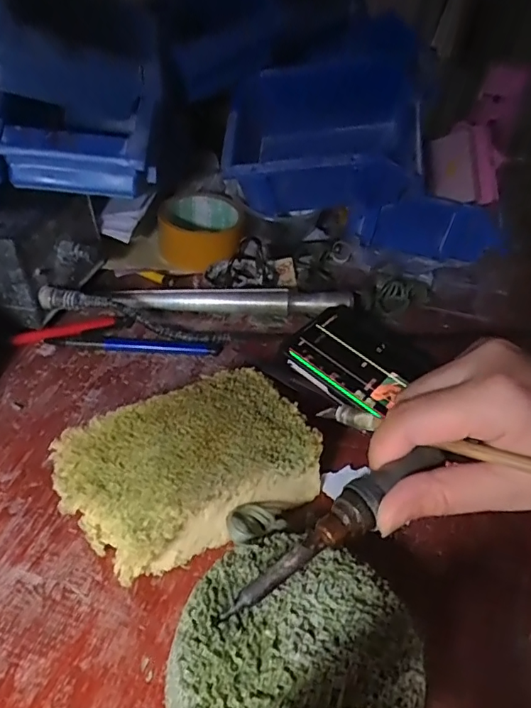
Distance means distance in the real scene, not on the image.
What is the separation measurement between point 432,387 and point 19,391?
0.287 metres

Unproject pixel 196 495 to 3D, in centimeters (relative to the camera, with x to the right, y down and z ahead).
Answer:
(-3.6, 7.3, 26.1)

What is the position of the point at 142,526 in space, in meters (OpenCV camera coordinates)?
(-0.062, 0.086, 0.254)

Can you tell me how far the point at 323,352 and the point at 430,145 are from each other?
277mm

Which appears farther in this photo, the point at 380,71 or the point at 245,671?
the point at 380,71

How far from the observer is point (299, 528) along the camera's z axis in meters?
0.300

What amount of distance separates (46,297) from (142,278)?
10.8cm

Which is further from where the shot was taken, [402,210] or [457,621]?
[402,210]

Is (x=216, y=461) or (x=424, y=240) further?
(x=424, y=240)

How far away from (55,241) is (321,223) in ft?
0.999

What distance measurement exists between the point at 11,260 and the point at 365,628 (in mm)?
331

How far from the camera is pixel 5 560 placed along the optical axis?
27.3 centimetres

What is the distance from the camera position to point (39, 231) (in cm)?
38.9

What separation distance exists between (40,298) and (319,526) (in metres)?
0.296

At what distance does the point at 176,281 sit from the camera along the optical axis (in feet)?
1.645

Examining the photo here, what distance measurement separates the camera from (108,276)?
484mm

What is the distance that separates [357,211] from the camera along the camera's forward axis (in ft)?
1.672

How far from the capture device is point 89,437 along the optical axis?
29.4 cm

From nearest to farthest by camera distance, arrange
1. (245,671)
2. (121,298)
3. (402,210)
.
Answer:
1. (245,671)
2. (121,298)
3. (402,210)

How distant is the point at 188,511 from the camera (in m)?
0.256

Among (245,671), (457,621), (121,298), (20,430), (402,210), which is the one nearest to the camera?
(245,671)

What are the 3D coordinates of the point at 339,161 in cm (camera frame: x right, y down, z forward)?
(6.2, -16.2, 42.7)

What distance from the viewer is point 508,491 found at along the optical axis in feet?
0.723
